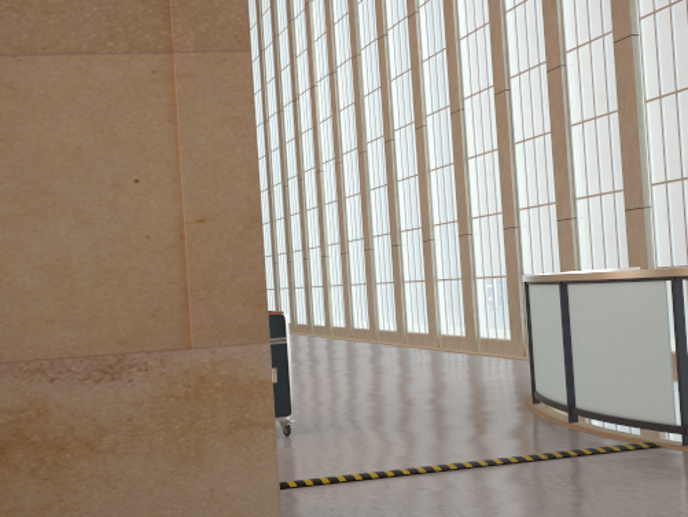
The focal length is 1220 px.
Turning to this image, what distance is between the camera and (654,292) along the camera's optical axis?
12257mm

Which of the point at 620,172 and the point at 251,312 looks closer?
the point at 251,312

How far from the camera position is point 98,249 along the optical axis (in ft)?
27.3

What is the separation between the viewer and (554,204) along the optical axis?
28840 millimetres

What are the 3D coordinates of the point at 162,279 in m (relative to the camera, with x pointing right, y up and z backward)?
(-1.26, -0.15, -8.44)

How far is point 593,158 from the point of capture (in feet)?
87.9

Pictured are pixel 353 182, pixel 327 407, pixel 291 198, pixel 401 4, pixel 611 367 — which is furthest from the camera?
pixel 291 198

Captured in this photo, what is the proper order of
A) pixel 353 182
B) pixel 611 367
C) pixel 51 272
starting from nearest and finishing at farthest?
1. pixel 51 272
2. pixel 611 367
3. pixel 353 182

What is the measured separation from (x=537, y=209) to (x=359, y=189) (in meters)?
15.8

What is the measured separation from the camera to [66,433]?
8207 mm

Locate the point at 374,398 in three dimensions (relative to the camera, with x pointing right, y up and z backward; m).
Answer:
(0.47, -2.18, -19.03)

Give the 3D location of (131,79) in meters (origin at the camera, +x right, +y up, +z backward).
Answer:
(-1.47, 1.24, -8.43)

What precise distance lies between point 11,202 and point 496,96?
963 inches

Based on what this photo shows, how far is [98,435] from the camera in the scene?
27.1 ft

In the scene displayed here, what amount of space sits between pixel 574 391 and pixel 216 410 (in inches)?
268

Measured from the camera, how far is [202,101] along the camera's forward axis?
335 inches

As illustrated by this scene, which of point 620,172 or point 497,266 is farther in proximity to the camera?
point 497,266

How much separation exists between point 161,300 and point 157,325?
0.17 m

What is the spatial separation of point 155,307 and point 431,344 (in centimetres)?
2957

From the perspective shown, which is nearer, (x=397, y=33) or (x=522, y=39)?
(x=522, y=39)

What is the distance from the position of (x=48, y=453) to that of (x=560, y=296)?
763 cm

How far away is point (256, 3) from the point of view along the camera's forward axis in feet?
198

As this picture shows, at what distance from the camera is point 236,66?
28.2 feet
